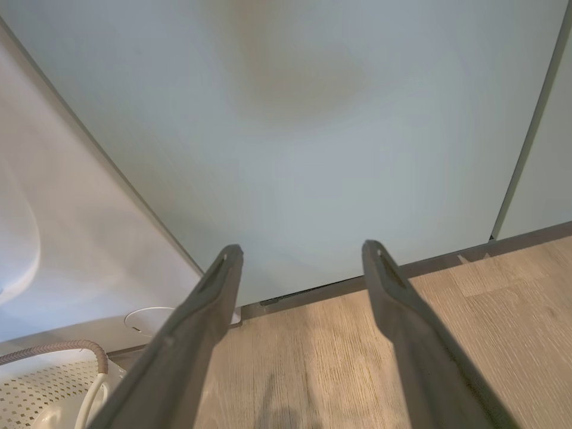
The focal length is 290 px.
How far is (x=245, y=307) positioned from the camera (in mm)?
558

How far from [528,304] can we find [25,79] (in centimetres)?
66.9

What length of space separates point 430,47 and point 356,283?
40.8 centimetres

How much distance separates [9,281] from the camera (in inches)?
15.51

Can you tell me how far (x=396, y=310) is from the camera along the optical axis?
77 mm

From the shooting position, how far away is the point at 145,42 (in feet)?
0.681

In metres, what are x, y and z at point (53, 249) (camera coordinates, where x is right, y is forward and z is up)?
(-0.264, 0.340, -0.041)

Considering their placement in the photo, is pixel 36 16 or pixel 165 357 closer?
pixel 165 357

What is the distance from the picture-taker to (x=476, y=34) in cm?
22.3

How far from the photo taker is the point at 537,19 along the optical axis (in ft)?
0.715

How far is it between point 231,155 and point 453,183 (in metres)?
0.260

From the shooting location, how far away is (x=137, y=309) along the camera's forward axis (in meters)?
0.447

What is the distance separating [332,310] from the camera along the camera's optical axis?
517 millimetres

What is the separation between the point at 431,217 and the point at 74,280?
1.551 feet

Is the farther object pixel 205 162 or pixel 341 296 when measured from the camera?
pixel 341 296

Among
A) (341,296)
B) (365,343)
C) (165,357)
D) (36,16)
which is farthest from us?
(341,296)

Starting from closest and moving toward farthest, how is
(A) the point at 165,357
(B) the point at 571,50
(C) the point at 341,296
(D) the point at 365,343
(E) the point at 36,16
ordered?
(A) the point at 165,357 < (E) the point at 36,16 < (B) the point at 571,50 < (D) the point at 365,343 < (C) the point at 341,296

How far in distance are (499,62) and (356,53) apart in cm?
13.5

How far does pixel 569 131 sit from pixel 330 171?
276 mm

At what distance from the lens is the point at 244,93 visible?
0.789 feet

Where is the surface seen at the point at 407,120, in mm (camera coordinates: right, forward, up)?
(117, 272, 91)

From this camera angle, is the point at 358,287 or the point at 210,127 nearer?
the point at 210,127

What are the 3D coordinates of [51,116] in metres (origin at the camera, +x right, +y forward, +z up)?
(-0.188, 0.237, 0.079)
